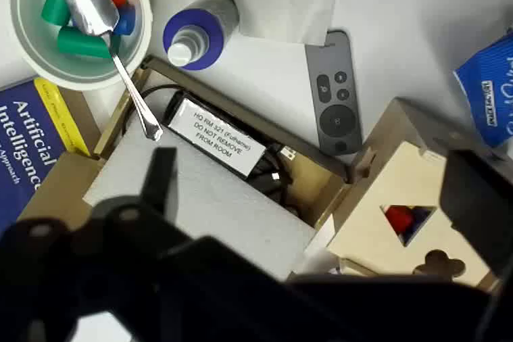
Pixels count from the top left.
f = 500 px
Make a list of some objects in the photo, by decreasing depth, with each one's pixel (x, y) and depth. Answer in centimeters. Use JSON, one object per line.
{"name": "cardboard box", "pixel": [318, 178], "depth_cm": 55.7}
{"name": "white foam block", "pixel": [211, 200], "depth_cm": 53.9}
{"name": "black power adapter", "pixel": [244, 151], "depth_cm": 53.6}
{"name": "gray remote control", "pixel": [330, 70], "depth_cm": 52.8}

